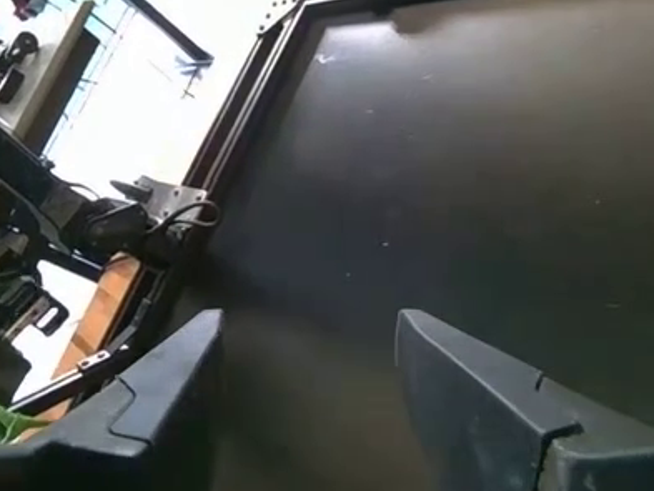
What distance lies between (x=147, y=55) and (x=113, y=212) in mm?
2798

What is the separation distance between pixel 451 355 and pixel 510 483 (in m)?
0.020

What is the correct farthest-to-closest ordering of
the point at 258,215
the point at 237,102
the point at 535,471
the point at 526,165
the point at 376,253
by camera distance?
the point at 237,102 > the point at 258,215 > the point at 376,253 > the point at 526,165 > the point at 535,471

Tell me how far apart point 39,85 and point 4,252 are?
49.6cm

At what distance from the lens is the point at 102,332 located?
0.682 meters

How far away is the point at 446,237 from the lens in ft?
1.507

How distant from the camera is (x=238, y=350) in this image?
544 millimetres

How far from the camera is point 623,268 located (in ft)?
1.221

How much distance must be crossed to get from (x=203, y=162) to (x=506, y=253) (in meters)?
0.429

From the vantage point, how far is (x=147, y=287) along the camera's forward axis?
0.663 meters

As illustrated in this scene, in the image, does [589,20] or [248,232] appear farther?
[248,232]

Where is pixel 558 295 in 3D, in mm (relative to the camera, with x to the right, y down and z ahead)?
(157, 34, 388)

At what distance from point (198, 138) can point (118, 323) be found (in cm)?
26.9

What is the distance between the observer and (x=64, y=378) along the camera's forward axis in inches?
22.47

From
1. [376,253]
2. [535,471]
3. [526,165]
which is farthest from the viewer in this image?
[376,253]

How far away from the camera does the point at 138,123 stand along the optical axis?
283.5 centimetres

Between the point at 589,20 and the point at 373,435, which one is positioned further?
the point at 589,20

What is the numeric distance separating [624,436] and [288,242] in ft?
1.670

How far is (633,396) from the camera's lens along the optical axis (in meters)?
0.338

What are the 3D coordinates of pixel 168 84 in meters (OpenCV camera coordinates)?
(-0.857, -0.872, 2.841)

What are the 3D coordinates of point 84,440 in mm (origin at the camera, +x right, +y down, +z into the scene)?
(-26, 21, 55)

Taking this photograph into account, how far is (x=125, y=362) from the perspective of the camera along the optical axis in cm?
61.4
